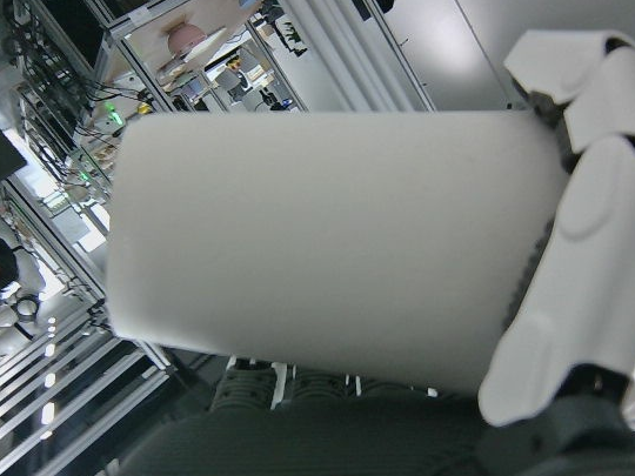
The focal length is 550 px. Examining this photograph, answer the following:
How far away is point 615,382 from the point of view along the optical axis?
0.072m

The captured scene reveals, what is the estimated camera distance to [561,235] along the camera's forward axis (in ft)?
0.262

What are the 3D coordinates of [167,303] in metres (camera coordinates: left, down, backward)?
(0.035, 0.016, -0.129)

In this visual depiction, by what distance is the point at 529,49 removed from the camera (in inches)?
4.35

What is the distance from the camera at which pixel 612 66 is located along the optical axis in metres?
0.088

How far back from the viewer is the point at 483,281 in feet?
0.356

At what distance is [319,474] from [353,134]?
71 mm

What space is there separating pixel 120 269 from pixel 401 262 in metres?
0.067

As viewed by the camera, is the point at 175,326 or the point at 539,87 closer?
the point at 539,87

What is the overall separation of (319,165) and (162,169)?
3.6 cm

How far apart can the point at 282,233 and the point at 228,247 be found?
0.013 meters

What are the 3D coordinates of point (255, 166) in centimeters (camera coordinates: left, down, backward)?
(1.4, -1.6, -12.1)

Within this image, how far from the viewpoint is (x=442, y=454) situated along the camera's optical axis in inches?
3.38

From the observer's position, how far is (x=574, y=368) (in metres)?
0.072

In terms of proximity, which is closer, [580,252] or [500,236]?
[580,252]

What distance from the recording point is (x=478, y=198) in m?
0.109

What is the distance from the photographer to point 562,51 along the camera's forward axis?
101 millimetres

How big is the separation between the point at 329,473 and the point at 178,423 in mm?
33

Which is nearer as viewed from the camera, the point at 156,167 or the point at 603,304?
the point at 603,304

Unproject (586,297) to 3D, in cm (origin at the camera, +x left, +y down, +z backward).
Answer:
(-3.6, 0.8, -7.3)

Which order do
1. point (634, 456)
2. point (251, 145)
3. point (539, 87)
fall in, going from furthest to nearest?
point (251, 145) → point (539, 87) → point (634, 456)

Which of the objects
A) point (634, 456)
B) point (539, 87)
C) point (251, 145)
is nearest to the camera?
point (634, 456)
